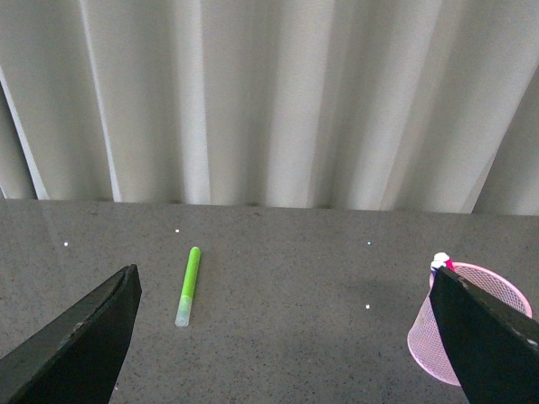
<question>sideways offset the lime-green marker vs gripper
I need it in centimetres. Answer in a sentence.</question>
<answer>It comes to 8.8 cm to the left.</answer>
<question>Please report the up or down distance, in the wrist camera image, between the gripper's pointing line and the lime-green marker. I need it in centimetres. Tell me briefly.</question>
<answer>25.9 cm down relative to the gripper axis.</answer>
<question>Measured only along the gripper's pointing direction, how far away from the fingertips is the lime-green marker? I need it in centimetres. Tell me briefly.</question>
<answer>Approximately 27.9 cm.</answer>
